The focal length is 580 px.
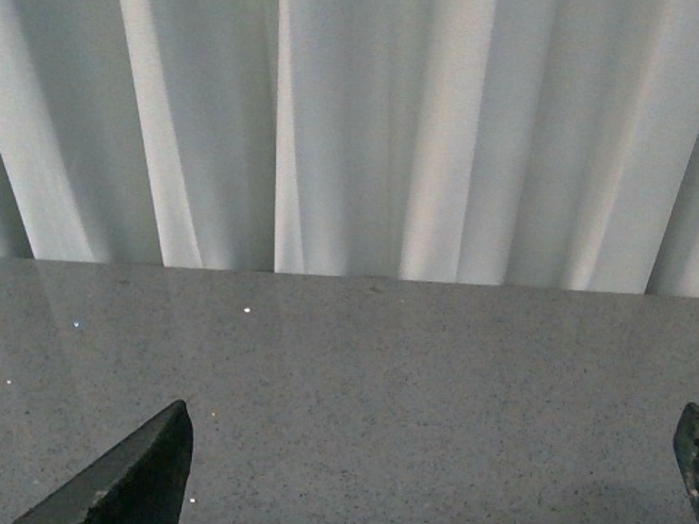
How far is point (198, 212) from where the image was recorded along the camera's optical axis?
2.161 ft

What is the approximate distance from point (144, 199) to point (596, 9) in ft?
1.685

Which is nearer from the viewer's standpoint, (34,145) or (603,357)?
(603,357)

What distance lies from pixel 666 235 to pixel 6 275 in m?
0.766

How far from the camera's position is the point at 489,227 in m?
0.641

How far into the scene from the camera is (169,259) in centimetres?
70.9

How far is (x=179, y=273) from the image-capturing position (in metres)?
0.698

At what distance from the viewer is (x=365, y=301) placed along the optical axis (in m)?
0.648

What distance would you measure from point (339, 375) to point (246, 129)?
290 millimetres

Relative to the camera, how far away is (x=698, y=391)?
510 millimetres

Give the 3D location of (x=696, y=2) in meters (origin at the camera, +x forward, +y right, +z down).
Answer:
(0.498, 0.299, -0.223)

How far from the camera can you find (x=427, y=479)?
16.47 inches

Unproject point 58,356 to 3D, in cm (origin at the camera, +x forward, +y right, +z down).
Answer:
(55.4, -27.5, 9.0)

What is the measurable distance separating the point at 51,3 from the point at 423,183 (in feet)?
1.317

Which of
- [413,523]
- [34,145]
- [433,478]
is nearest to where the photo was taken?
[413,523]

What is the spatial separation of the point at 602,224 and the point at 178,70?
1.519 feet

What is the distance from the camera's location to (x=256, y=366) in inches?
21.28

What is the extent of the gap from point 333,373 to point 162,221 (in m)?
0.289

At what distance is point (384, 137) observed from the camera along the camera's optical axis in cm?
62.3

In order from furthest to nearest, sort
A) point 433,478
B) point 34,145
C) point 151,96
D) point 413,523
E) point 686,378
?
point 34,145 → point 151,96 → point 686,378 → point 433,478 → point 413,523

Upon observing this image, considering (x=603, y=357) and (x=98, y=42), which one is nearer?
(x=603, y=357)

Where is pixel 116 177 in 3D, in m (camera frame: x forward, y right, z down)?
(0.685, -0.267, -0.096)
